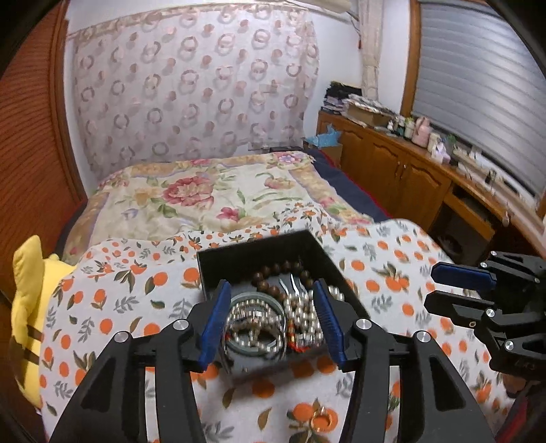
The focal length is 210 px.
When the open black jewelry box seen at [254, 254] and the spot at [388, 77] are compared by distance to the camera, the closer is the open black jewelry box seen at [254, 254].
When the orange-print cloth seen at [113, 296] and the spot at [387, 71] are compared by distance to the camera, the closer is the orange-print cloth seen at [113, 296].
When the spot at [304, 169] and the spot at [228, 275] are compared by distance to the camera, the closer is the spot at [228, 275].
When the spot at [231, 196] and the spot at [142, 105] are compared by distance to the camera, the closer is the spot at [231, 196].
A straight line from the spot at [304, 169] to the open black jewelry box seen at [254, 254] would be 1056 mm long.
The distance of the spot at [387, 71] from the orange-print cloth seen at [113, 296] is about 2379 mm.
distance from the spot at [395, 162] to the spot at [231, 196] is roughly 1171 mm
